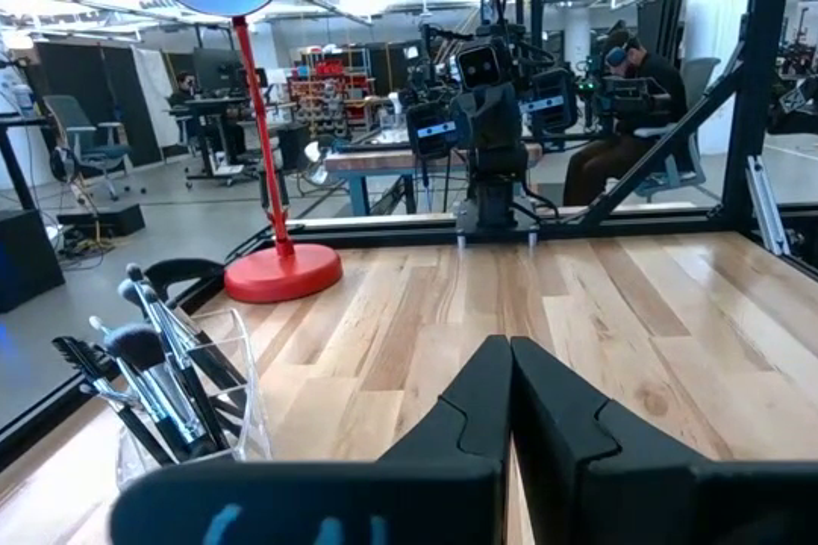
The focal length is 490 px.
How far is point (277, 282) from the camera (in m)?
0.590
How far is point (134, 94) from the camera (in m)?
4.607
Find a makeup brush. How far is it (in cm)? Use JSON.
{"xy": [131, 342], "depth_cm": 26.0}
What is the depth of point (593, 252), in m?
0.689
